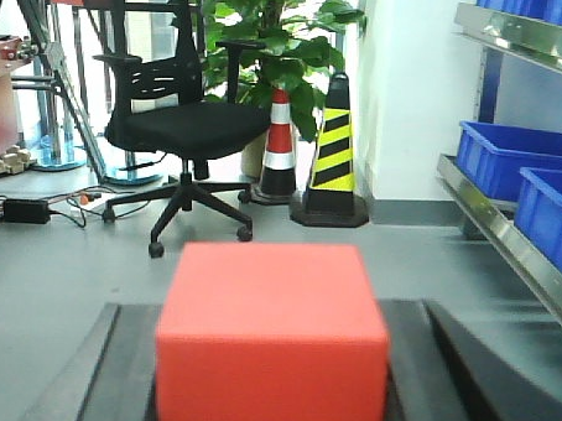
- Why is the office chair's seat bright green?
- It isn't green; the seat is black.
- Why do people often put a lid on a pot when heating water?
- A lid keeps the heat in, so the water boils sooner.
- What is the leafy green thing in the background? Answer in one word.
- Plant
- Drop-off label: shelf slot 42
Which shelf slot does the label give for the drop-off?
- The label gives shelf slot 42.
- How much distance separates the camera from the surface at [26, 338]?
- It's 1.79 meters away.
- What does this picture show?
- A red block is held close to the camera in a room with a grey floor, a swivel chair, two striped cones, a plant and some blue bins.
